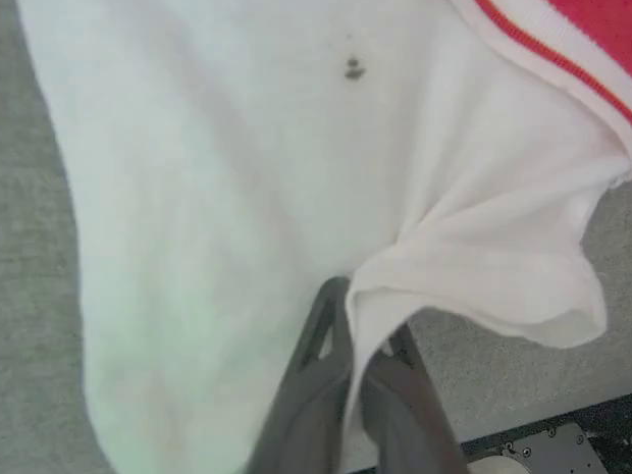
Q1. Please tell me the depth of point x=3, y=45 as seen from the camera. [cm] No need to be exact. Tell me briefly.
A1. Approximately 9 cm.

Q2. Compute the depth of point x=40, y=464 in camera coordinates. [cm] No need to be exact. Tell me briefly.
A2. Maybe 12 cm.

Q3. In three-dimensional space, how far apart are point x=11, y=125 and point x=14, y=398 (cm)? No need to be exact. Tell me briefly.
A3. It comes to 6 cm.

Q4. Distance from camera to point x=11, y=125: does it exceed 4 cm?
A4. yes

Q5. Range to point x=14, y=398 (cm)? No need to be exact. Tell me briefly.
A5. Looks like 11 cm.

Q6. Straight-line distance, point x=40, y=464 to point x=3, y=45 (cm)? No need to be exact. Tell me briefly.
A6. Around 9 cm, point to point.

